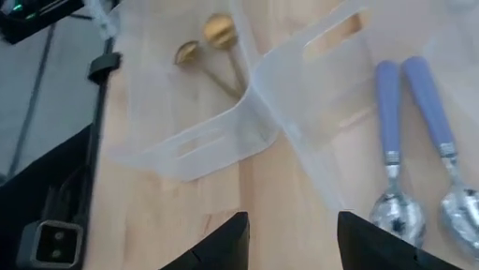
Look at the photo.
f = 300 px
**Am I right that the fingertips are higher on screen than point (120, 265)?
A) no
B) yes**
B

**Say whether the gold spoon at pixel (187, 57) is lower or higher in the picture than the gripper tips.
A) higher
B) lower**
A

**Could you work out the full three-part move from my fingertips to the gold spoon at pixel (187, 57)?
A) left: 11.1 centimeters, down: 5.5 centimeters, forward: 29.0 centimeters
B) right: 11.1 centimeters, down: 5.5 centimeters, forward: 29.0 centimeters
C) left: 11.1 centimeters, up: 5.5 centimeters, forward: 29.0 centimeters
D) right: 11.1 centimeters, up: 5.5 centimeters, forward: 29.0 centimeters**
C

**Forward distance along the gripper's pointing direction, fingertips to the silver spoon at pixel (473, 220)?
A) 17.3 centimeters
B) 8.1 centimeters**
B

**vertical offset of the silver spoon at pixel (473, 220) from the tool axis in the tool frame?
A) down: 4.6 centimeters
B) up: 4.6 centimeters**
A

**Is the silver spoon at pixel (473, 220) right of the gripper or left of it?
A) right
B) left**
A

